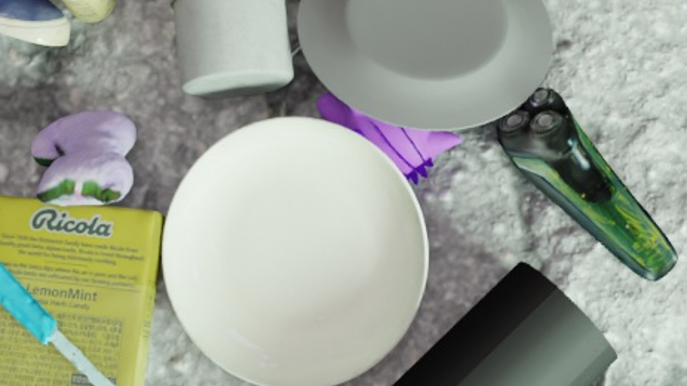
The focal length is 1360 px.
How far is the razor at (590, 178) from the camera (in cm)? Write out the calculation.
Edges: (521, 105), (654, 280)
Physical size across the line of sight ~ 14.8 cm
Apparent size = sqrt((654 - 521)**2 + (280 - 105)**2) = 220 px
Depth = focal length * physical size / apparent size = 1360 * 14.8 / 220 = 91.5 cm
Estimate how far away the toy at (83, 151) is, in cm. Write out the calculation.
Edges: (31, 146), (133, 146)
Physical size across the line of sight ~ 7.2 cm
Apparent size = 133 - 31 = 102 px
Depth = focal length * physical size / apparent size = 1360 * 7.2 / 102 = 96.0 cm
